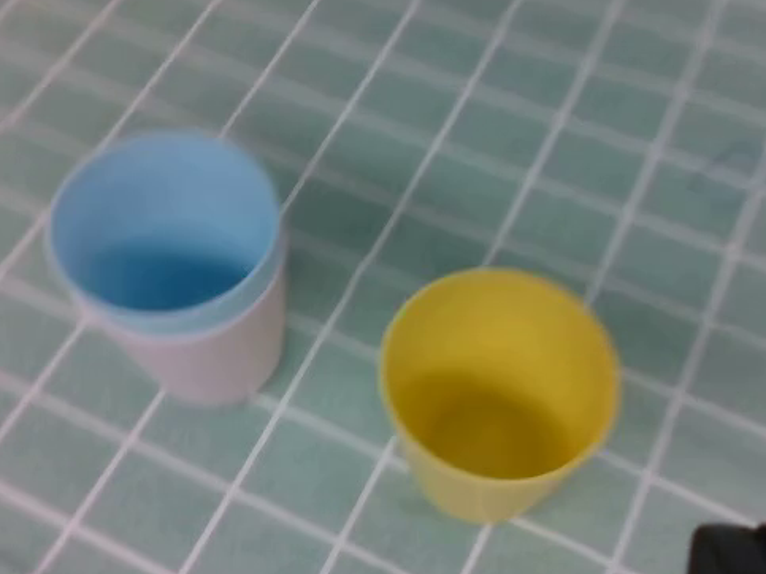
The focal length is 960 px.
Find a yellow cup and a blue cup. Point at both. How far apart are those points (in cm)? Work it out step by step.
Yellow cup: at (500, 392), depth: about 37.9 cm
Blue cup: at (167, 244), depth: about 35.4 cm
Gap in the image plane: about 13.9 cm
Depth gap = 37.9 - 35.4 = 2.5 cm
Total distance = sqrt(gap in the image plane^2 + depth gap^2) = sqrt(13.9^2 + 2.5^2) = 14.1 cm
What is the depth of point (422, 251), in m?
0.435
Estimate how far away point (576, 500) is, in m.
0.379
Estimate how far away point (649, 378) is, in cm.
40.5
